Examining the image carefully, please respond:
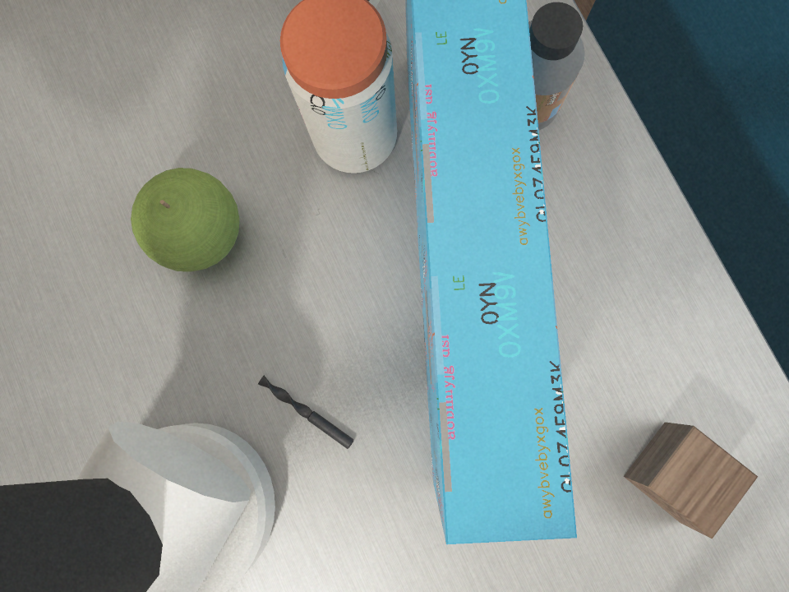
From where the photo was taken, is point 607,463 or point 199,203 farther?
point 607,463

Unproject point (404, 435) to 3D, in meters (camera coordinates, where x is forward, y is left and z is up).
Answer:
(0.435, -0.007, -0.097)

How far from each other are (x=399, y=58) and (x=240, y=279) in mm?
205

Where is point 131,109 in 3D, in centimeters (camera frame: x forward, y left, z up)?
(47.7, 20.0, 14.2)

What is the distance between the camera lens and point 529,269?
0.878ft

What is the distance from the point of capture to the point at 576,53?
0.388 m

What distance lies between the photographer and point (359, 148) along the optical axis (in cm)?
41.4

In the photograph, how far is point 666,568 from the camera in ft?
1.369

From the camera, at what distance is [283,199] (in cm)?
46.3

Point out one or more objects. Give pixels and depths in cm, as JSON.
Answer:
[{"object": "jar", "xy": [342, 80], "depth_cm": 33.5}]

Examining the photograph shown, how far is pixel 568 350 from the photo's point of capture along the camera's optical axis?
0.441 metres

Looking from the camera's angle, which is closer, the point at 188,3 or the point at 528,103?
the point at 528,103

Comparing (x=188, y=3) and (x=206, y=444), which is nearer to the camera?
(x=206, y=444)

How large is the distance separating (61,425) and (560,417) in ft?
1.176

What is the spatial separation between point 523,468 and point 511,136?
0.142m

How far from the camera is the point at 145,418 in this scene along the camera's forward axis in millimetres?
442

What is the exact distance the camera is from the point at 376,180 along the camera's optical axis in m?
0.463

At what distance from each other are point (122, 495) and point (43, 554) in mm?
65
